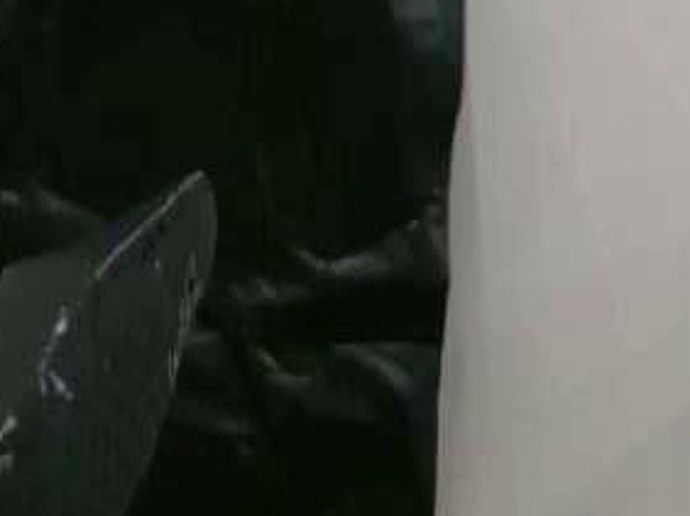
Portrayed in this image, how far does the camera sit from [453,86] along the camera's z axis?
14.25 inches

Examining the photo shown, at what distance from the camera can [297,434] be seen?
1.425 feet

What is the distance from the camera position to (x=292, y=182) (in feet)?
1.28

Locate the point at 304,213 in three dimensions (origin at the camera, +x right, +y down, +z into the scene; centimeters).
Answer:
(-1.8, -1.7, 39.4)

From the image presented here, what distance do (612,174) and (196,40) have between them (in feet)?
0.75

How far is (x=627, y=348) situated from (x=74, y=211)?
1.007 feet

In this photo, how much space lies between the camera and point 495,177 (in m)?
0.44

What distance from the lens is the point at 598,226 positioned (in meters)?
0.44

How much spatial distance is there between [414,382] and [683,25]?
0.665ft

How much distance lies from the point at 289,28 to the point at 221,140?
0.171 ft

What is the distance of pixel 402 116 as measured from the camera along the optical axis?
37.1 cm

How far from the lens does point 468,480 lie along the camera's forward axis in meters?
0.50

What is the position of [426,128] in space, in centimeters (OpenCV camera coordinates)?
(3.9, -4.6, 37.0)

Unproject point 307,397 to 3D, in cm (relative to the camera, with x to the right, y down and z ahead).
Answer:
(-1.8, 5.4, 42.6)

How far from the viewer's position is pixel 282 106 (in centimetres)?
37.7

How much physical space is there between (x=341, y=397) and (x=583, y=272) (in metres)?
0.15

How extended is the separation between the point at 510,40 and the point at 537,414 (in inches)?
6.88

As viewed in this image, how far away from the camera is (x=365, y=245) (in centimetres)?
39.4
